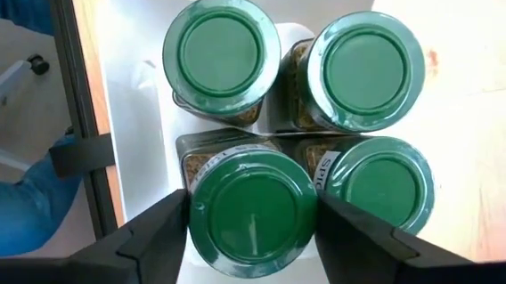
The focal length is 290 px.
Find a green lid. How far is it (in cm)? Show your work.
Location: (379, 178)
Edge pixels: (343, 154), (433, 201)
Size in the image = √((433 - 343)² + (201 - 154)²) = 102 px
Actual size ≈ 3.9 cm
Depth = focal length × actual size / size in the image = 290 × 3.9 / 102 = 11.1 cm
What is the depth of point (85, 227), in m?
1.01
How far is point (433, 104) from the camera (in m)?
0.21
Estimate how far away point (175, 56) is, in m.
0.10
